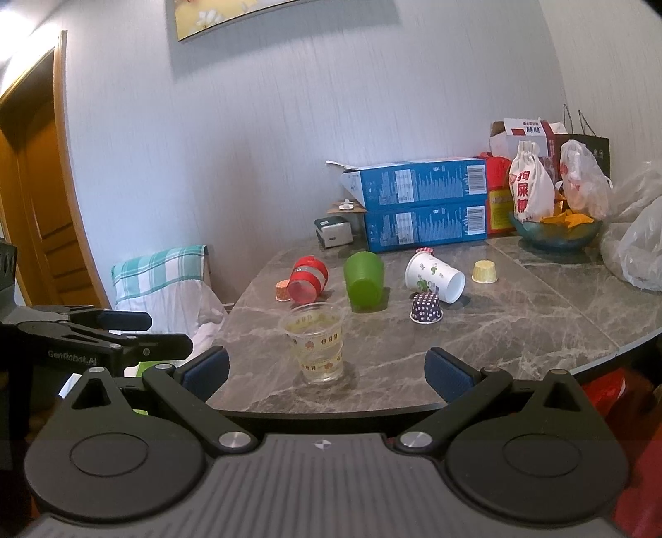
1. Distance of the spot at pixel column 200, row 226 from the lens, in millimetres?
1001
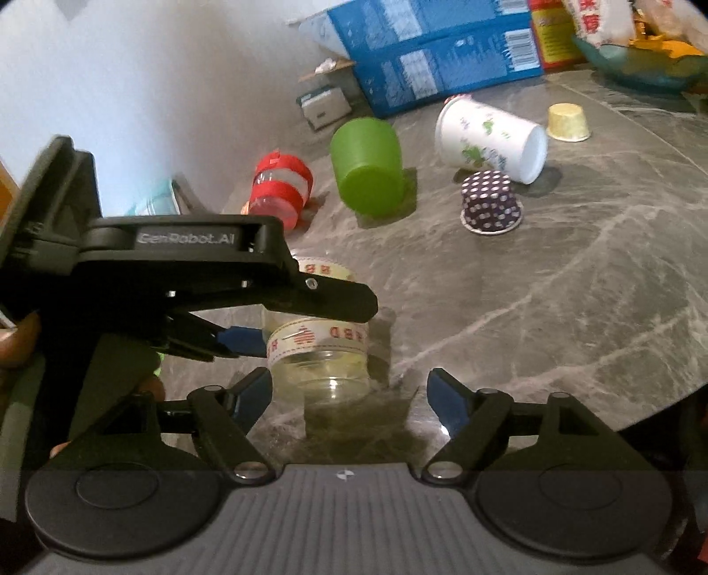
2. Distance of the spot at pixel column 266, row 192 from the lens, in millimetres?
308
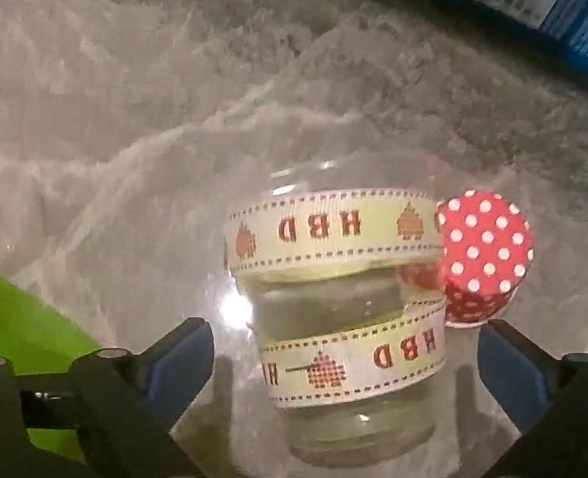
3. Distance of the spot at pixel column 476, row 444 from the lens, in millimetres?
180
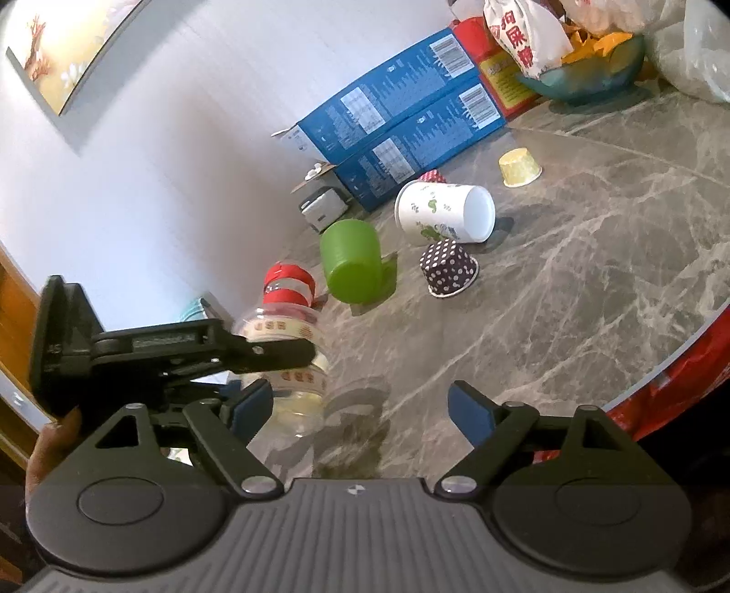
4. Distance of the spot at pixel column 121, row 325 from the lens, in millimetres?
961
